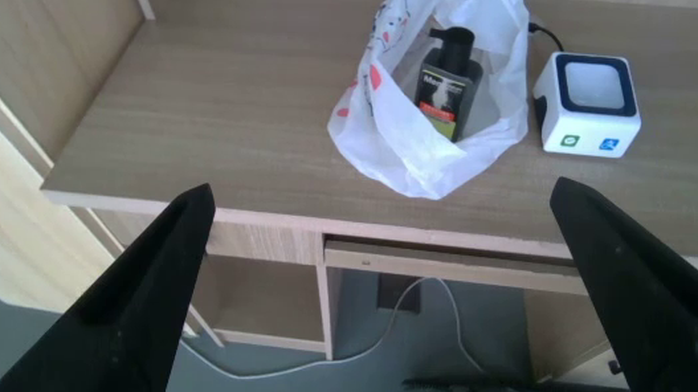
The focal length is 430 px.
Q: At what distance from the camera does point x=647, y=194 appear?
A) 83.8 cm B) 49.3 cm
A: B
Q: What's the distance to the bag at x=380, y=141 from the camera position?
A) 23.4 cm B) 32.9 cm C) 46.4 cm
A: C
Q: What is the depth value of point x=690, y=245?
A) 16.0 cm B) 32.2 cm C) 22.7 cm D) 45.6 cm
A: D
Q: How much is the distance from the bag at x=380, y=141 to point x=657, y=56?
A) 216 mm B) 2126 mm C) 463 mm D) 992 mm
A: C
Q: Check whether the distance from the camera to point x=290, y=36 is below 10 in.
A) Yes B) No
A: B
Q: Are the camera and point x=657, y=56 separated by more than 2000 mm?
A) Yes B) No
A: B
